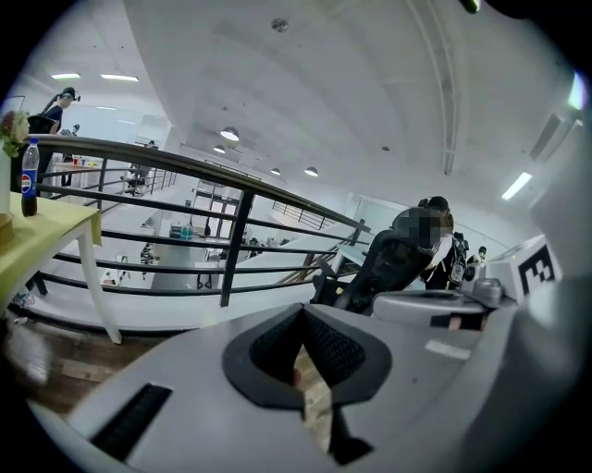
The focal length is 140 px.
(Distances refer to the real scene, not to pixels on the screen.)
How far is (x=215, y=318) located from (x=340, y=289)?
94.4cm

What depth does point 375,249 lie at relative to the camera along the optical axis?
0.63m

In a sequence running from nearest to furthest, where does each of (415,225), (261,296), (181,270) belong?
(415,225)
(181,270)
(261,296)

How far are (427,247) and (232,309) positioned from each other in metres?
1.31

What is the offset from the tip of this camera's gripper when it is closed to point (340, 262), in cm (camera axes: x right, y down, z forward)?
(39.8, 21.3, 118.1)

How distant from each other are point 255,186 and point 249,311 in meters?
0.91

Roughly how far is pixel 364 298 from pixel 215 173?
106.6 centimetres

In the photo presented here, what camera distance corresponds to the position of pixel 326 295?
928 mm

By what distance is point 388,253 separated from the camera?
625 millimetres

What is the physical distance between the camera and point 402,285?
735mm

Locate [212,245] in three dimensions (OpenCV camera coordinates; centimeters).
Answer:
(-48.5, 5.8, 71.8)

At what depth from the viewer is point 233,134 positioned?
304.5 cm

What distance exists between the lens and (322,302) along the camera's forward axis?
0.91 m

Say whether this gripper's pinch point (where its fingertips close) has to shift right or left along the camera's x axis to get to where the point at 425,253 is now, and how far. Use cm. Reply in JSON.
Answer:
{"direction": "right", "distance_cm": 66.4}

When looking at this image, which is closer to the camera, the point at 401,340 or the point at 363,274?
the point at 401,340

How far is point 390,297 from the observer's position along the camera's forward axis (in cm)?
12.4

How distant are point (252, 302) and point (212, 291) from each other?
1.209 ft

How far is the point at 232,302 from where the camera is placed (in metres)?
0.98

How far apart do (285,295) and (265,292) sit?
0.20m

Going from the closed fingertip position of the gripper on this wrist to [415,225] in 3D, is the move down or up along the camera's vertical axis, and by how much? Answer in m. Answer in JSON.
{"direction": "up", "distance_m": 0.099}

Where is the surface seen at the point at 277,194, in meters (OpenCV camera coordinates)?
(-0.128, -0.245, 0.821)

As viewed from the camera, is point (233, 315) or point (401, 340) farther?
point (233, 315)

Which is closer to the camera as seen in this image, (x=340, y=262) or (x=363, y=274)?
(x=363, y=274)

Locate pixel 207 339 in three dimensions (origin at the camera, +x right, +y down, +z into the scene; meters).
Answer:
(-0.045, 0.052, 0.053)

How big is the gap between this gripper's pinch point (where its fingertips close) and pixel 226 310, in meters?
1.07

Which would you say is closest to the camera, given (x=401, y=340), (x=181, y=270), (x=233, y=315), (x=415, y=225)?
(x=401, y=340)

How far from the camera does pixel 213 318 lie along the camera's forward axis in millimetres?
784
